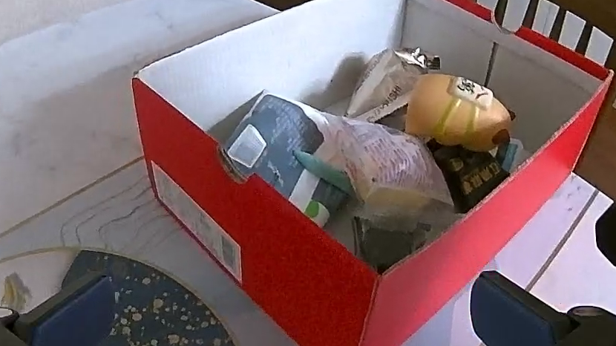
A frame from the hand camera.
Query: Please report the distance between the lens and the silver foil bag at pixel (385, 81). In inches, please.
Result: 17.1 inches
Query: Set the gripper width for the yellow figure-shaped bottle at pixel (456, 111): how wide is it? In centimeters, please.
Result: 4.8 centimeters
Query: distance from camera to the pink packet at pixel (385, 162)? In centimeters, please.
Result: 35.5 centimeters
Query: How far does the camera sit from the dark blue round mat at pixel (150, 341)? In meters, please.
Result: 0.318 meters
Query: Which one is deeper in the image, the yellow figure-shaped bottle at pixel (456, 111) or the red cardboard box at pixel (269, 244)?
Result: the yellow figure-shaped bottle
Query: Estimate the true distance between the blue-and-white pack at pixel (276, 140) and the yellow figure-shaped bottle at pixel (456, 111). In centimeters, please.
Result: 12.5 centimeters
